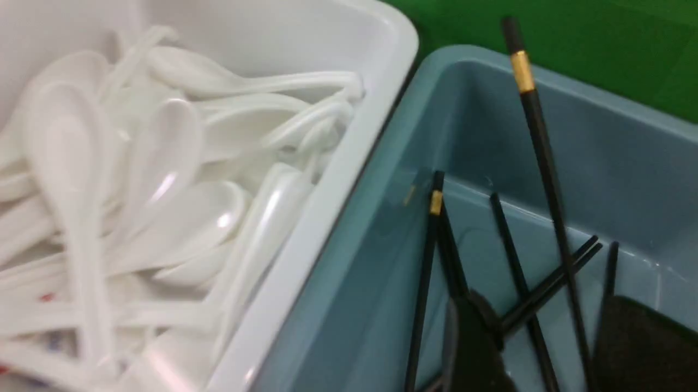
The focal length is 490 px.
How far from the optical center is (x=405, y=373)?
306mm

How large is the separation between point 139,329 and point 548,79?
0.266 metres

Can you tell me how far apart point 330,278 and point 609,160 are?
208 millimetres

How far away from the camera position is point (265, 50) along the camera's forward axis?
0.361 meters

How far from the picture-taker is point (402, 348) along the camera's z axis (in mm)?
314

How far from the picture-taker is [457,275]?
13.33 inches

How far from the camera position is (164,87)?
32.8cm

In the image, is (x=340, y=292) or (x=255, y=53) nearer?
(x=340, y=292)

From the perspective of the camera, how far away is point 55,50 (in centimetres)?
31.6

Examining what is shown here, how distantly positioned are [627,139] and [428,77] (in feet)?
0.423

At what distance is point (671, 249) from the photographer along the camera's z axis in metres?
0.351

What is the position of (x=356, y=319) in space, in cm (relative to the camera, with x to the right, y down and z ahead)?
(-0.1, 6.5, 28.2)

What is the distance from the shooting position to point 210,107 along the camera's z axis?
1.042 feet

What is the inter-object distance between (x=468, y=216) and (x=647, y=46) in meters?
0.156

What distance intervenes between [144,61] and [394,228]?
0.200m

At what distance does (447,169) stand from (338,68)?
113mm

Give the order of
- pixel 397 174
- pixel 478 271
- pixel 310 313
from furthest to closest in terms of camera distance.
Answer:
pixel 478 271 → pixel 397 174 → pixel 310 313

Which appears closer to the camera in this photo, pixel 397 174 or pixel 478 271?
pixel 397 174

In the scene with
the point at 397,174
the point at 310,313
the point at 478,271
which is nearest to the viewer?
the point at 310,313

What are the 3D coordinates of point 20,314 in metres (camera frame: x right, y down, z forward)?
(-0.158, 0.052, 0.232)

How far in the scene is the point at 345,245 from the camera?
9.27 inches

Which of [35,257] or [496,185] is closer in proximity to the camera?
[35,257]

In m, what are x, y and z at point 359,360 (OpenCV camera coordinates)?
(0.000, 0.096, 0.307)
